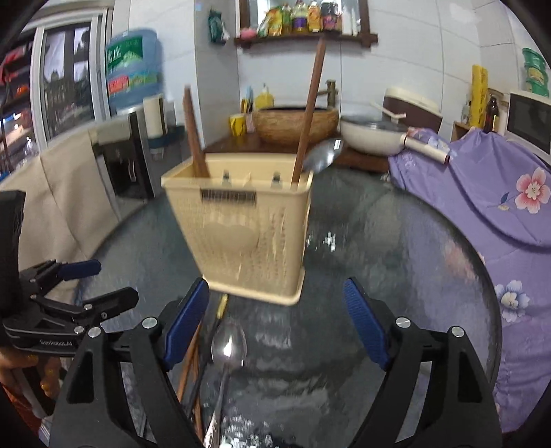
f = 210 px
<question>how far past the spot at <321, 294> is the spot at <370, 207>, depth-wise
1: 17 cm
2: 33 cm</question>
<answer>1</answer>
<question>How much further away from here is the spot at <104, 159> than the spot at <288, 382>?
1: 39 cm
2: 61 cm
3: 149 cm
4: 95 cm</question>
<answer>2</answer>
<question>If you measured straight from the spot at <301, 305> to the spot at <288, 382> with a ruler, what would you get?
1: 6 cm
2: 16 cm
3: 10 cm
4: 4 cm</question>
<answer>3</answer>
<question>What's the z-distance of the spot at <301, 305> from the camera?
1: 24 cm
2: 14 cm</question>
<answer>1</answer>
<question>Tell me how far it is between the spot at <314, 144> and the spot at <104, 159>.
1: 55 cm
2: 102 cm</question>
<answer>2</answer>
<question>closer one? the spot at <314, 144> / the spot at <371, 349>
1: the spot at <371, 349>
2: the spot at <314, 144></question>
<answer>1</answer>
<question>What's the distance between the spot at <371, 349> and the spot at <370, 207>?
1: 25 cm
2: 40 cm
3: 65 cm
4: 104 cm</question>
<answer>2</answer>
